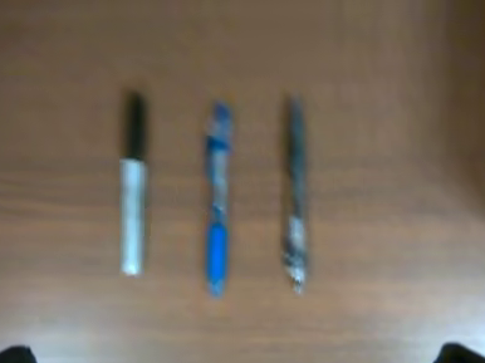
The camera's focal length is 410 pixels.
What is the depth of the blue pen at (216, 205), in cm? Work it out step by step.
Real span: about 14.4 cm
Endpoints: (214, 295), (220, 103)
Apparent span = sqrt((220 - 214)^2 + (295 - 103)^2) = 192 px
Depth = focal length * real span / apparent span = 410 * 14.4 / 192 = 30.8 cm
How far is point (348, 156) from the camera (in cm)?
30.5
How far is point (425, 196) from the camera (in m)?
0.307
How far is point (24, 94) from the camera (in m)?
0.306
